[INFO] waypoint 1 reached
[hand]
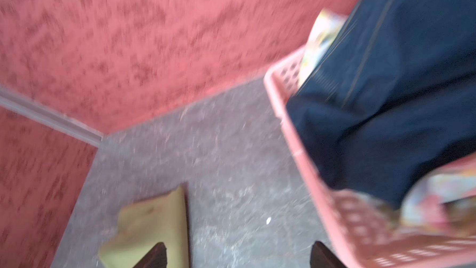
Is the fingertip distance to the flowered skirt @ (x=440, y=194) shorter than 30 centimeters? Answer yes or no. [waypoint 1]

yes

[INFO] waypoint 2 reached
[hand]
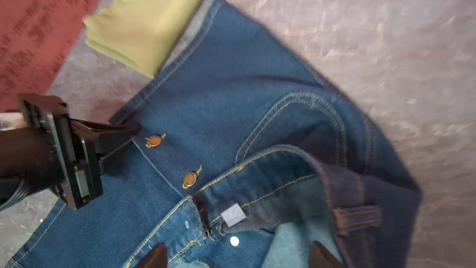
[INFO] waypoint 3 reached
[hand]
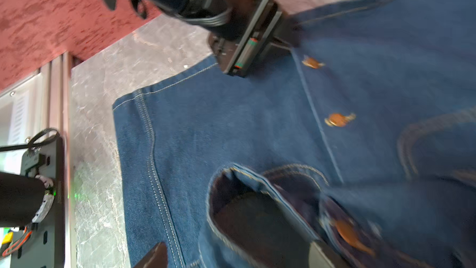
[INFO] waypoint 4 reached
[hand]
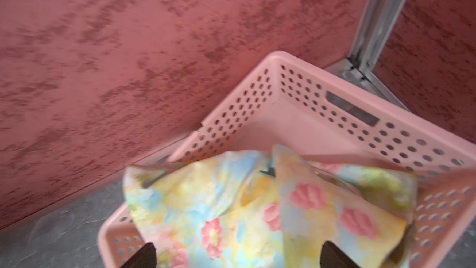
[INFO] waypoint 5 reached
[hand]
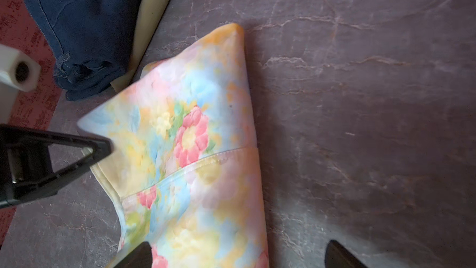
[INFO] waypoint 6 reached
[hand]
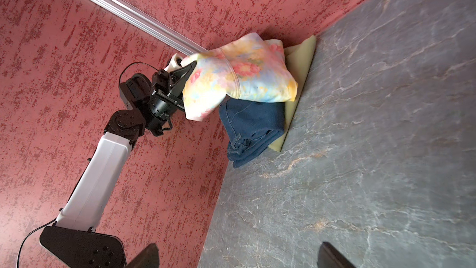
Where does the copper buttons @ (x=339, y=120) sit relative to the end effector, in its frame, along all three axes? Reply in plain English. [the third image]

Reaching the copper buttons @ (x=339, y=120) means the fingers travel 10.7 centimeters right, 3.1 centimeters up and 12.0 centimeters forward.

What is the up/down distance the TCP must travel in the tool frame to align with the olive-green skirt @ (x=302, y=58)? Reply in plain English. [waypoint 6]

From the hand camera's perspective, the olive-green skirt @ (x=302, y=58) is offset from the gripper centerline by 8.1 centimeters up.

